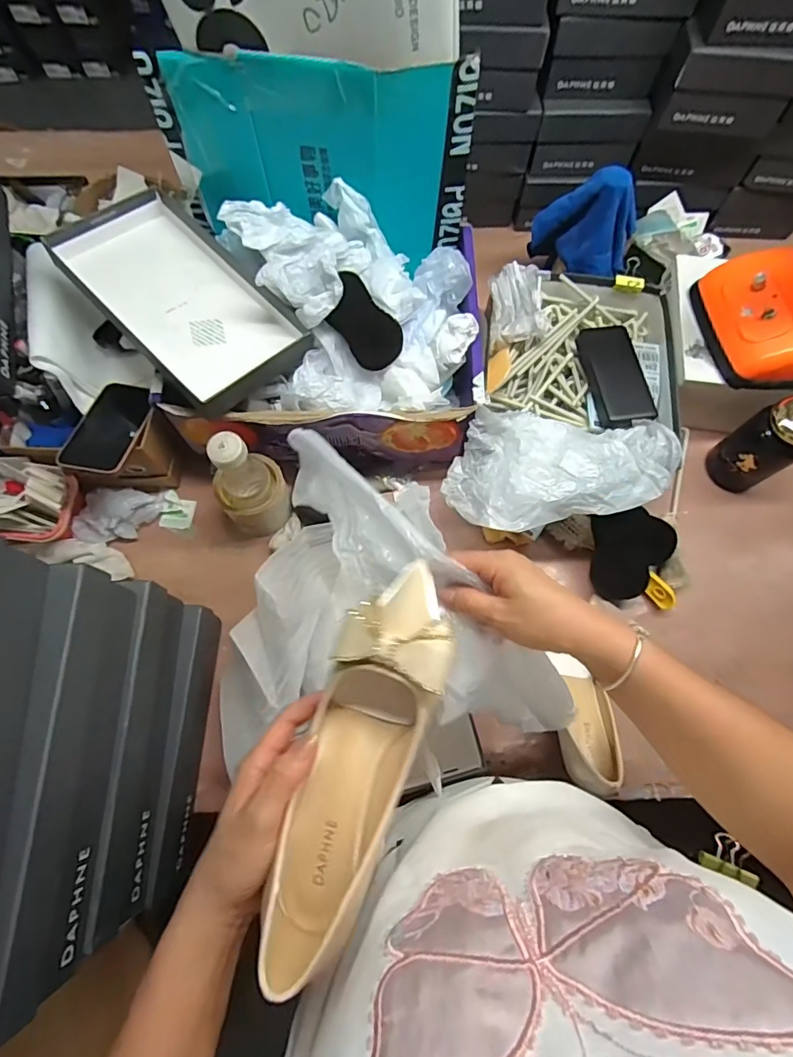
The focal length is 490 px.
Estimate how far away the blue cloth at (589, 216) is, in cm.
72.7
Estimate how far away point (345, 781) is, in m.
0.282
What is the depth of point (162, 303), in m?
0.594
